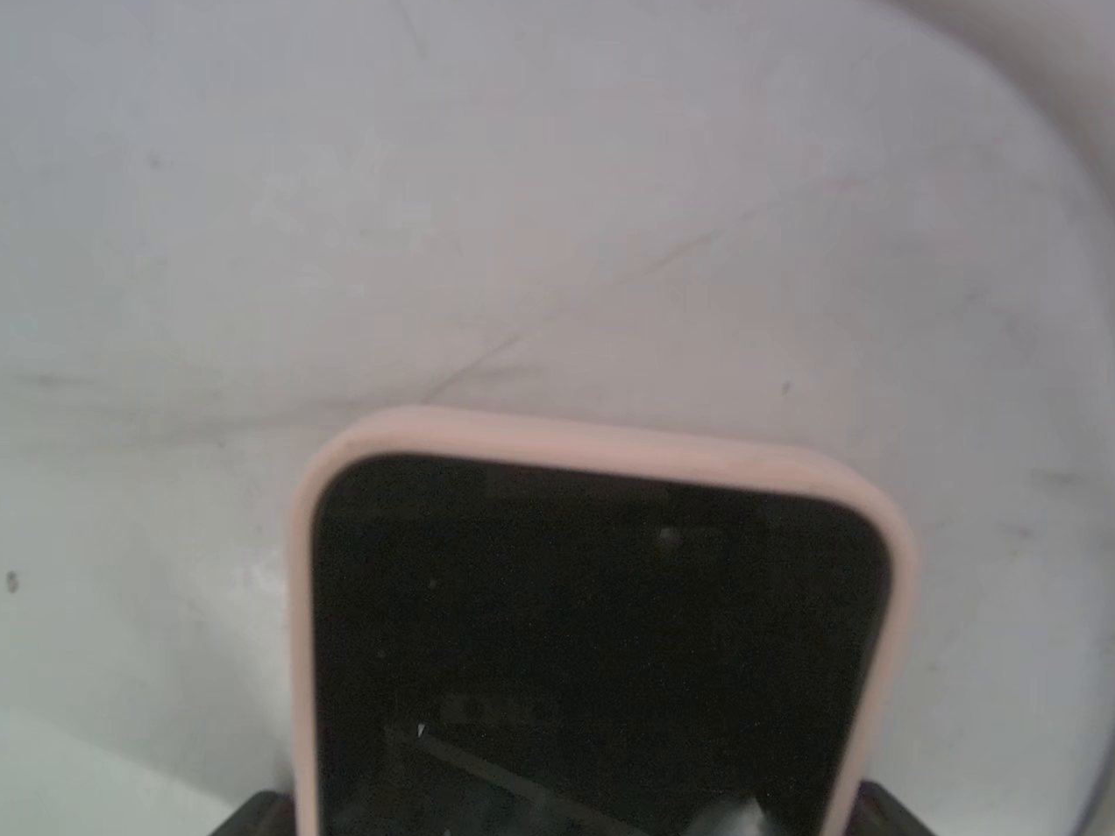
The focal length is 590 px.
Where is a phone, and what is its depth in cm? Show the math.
Location: (599, 618)
Edge pixels: (294, 704), (881, 704)
Size in pixels = 881 - 294 = 587 px
True size ≈ 7.9 cm
Distance from the camera = focal length × true size / size in pixels = 590 × 7.9 / 587 = 7.9 cm
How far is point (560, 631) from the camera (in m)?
0.07
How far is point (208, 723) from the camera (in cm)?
9.2
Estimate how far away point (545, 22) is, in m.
0.06
